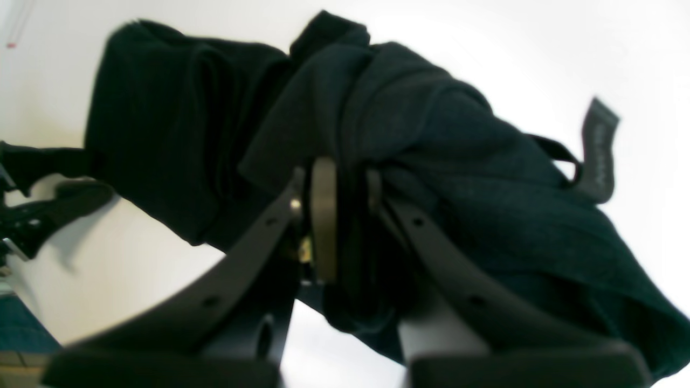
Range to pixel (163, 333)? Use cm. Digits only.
4.8
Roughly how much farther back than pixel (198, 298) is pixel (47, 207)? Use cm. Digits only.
20.7
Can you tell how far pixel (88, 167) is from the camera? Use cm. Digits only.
29.7
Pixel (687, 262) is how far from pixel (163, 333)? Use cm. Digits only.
21.9
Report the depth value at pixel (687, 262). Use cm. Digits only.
14.1
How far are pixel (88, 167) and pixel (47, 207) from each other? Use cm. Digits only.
5.2
